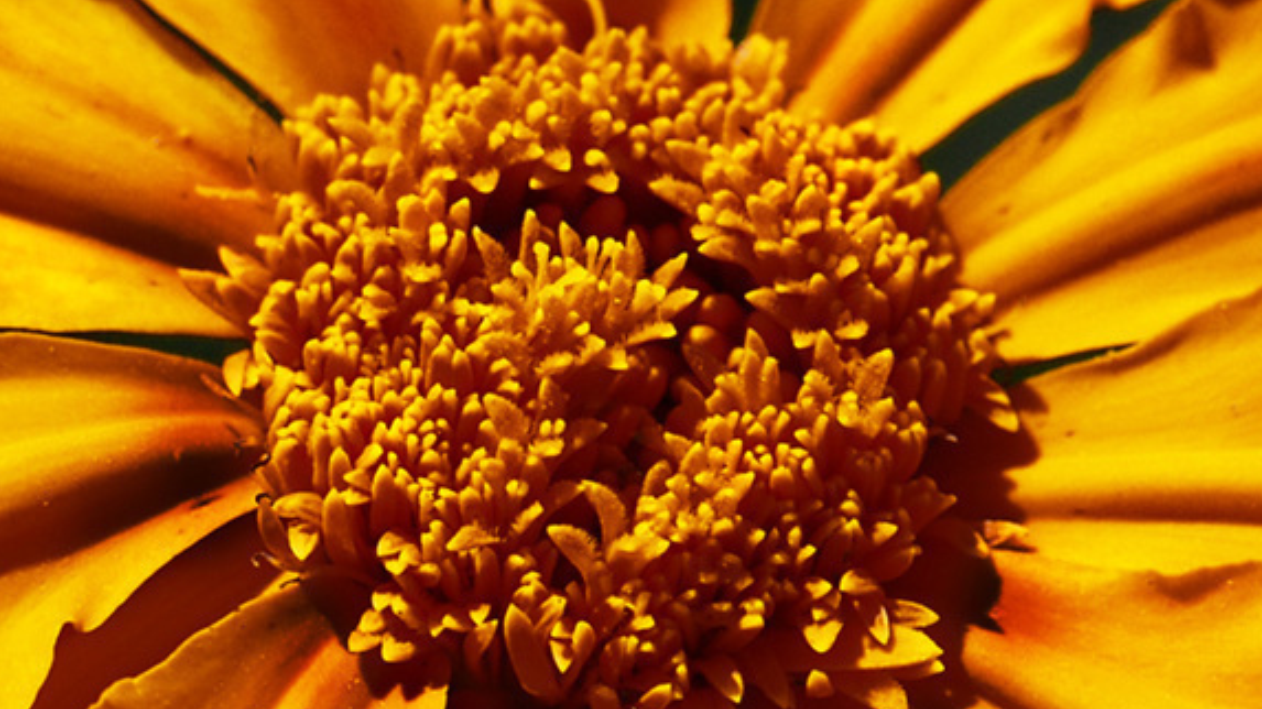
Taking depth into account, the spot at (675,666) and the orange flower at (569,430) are 0.6 cm apart.
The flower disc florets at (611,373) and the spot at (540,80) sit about 0.8 cm from each other.
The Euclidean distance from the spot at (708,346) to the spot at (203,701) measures 1.4 cm.
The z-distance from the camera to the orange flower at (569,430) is 8.4 cm.
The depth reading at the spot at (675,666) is 8.4 cm.
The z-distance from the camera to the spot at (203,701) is 8.2 cm.
